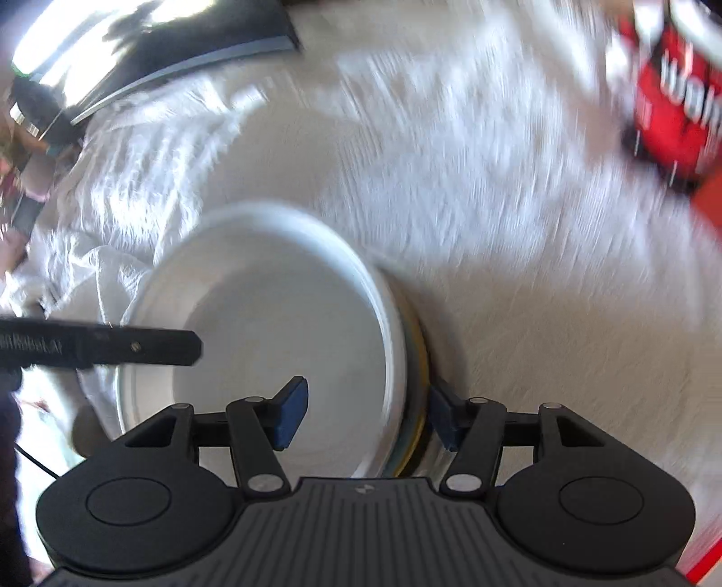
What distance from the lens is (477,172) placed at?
25.2 cm

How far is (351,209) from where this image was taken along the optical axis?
0.919ft

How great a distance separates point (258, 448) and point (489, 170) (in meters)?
0.264

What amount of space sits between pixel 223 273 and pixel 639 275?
28.4 centimetres

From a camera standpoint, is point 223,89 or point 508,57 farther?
point 223,89

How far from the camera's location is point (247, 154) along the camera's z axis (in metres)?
0.286

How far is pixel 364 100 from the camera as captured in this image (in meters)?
0.273

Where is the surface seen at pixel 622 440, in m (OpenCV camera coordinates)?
(0.184, 0.098, 0.171)

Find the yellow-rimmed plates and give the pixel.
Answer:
(417, 360)

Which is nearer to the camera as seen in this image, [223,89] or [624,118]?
[624,118]

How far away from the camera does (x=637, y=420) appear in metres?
0.170

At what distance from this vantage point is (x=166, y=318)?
0.146m

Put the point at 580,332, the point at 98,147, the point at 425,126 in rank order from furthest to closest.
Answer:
the point at 98,147 > the point at 425,126 > the point at 580,332

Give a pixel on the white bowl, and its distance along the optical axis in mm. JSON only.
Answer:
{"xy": [271, 316], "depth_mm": 156}

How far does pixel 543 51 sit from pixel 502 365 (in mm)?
277

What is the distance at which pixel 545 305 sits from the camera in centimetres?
21.5

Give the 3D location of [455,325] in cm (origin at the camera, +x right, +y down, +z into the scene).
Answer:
(6.5, 1.6, 23.0)

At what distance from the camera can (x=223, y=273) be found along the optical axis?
152mm

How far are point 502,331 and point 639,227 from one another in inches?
6.07
